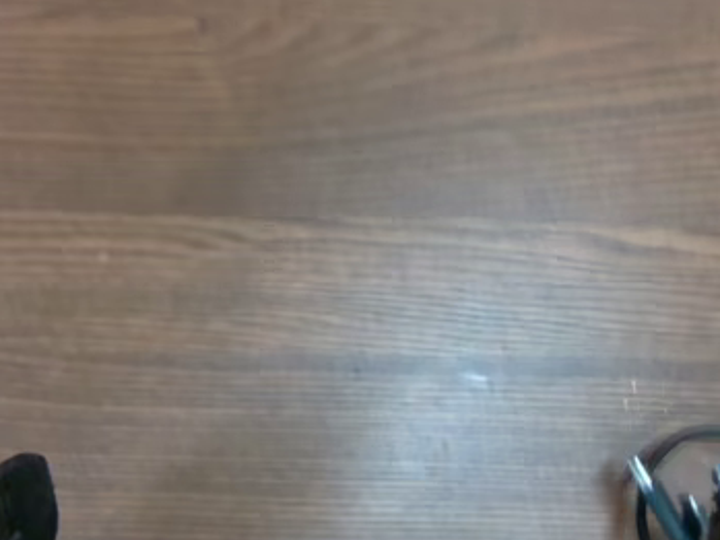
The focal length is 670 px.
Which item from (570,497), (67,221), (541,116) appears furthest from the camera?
(541,116)

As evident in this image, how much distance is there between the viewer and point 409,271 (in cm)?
34.5

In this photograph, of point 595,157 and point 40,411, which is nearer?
point 40,411

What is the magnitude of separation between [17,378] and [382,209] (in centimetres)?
19.5

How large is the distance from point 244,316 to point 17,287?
113mm

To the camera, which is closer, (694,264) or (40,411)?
(40,411)

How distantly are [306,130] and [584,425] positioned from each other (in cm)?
21.1

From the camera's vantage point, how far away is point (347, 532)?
30.8 cm

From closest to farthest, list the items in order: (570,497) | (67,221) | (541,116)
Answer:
(570,497) → (67,221) → (541,116)

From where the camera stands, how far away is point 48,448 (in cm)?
31.7

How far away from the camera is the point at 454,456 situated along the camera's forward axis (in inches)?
12.55

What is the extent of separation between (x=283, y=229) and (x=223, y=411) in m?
0.095

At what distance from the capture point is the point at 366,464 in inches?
12.48

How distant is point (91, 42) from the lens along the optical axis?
38.2 centimetres

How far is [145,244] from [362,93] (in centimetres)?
14.2

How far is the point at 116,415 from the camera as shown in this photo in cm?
32.2

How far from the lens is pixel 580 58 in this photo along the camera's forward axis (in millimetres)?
386

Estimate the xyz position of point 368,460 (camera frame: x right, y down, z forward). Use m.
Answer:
(0.004, 0.090, 0.318)

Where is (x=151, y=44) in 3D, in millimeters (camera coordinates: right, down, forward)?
(-117, -128, 382)

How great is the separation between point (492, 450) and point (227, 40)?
266 mm

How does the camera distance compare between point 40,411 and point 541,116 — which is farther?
point 541,116

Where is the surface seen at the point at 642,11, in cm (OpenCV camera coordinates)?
(17.3, -15.8, 39.7)

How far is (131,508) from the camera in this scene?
31.0cm
